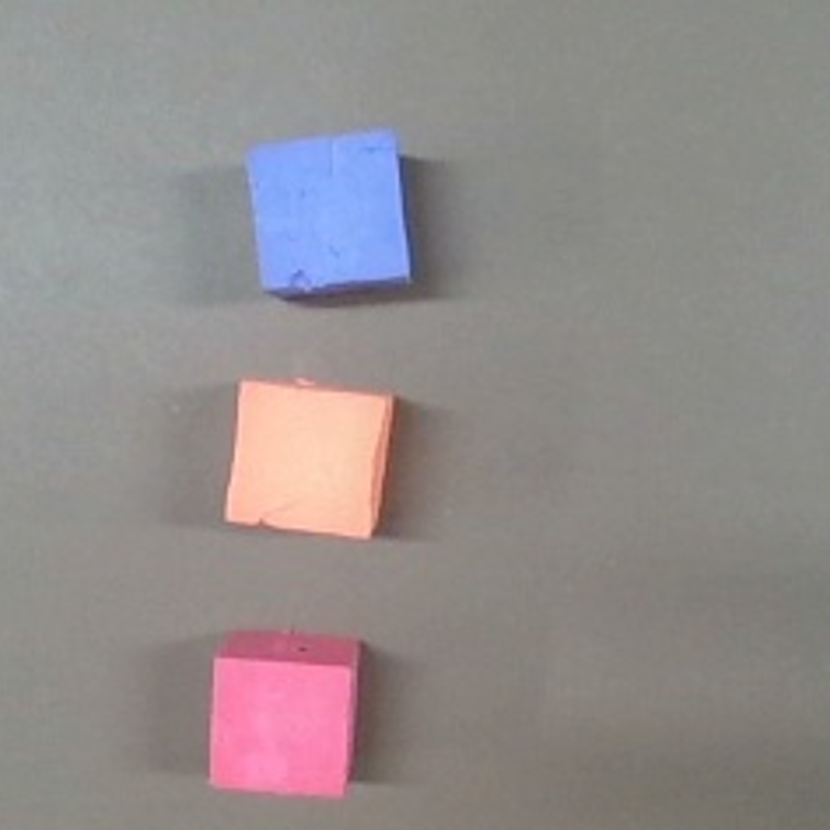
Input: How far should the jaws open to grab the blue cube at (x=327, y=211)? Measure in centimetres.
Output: 6.0cm
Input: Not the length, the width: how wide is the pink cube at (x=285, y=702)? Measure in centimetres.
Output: 5.9cm
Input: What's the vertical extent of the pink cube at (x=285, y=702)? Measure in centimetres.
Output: 5.7cm
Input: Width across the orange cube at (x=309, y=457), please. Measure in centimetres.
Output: 6.2cm
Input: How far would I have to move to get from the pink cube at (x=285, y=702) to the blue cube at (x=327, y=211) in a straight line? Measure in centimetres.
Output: 20.7cm
